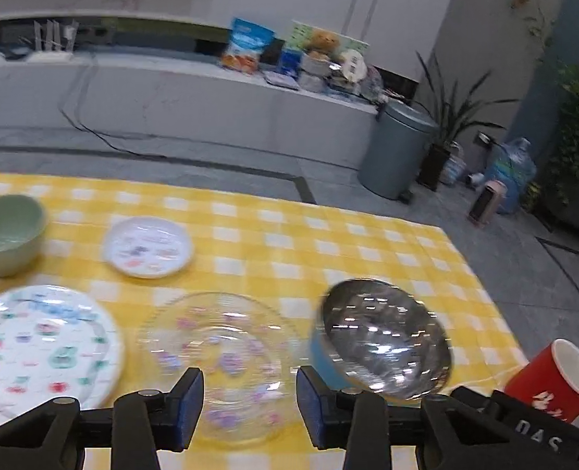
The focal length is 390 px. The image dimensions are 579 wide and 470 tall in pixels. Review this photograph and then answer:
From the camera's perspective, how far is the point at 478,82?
1674 millimetres

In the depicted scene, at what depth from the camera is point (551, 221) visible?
7.608 ft

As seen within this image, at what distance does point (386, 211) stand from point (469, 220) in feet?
1.85

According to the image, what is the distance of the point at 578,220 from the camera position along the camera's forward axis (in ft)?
7.49

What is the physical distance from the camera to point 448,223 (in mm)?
1715

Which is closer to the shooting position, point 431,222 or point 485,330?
point 485,330

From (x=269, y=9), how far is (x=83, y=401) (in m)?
1.77

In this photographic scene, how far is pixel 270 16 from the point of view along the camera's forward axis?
1597 millimetres

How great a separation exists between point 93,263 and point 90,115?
137.4cm

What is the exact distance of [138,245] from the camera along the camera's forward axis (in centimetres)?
40.1

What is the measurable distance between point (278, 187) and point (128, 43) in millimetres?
995

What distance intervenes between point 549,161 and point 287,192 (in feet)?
6.60

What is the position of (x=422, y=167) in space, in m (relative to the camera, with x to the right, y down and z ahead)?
(0.705, -0.370, 1.959)

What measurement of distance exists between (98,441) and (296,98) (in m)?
1.67

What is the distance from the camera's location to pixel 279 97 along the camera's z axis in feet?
5.26

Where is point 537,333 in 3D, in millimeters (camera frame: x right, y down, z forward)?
(962, 338, 1241)

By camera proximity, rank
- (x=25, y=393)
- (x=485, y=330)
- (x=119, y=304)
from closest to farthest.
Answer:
1. (x=25, y=393)
2. (x=119, y=304)
3. (x=485, y=330)

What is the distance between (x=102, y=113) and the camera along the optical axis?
1.46 metres

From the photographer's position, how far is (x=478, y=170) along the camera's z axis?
7.469 feet

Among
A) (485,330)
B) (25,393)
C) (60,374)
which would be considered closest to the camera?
(25,393)

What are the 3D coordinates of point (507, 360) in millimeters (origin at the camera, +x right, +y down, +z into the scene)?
(289, 152, 431)

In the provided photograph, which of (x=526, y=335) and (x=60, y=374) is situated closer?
(x=60, y=374)

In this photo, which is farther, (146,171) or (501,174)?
(501,174)
